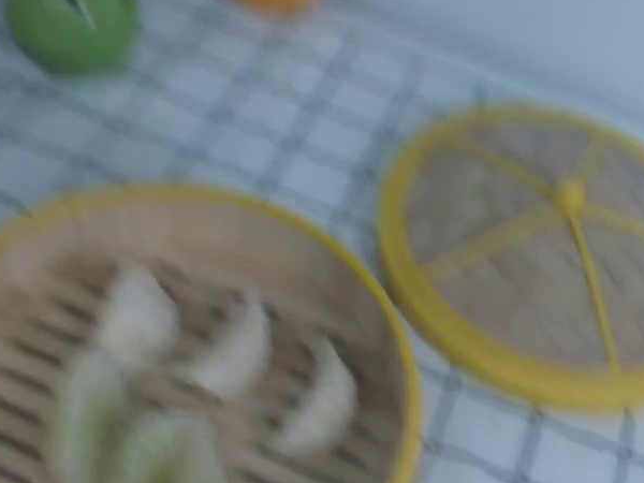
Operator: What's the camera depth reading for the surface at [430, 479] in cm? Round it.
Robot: About 48 cm.
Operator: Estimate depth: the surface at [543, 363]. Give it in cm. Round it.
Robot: About 49 cm.
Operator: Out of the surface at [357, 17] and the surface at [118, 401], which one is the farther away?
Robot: The surface at [357, 17].
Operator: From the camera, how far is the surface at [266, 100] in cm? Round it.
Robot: About 65 cm.
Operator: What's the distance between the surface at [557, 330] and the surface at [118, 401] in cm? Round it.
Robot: About 22 cm.
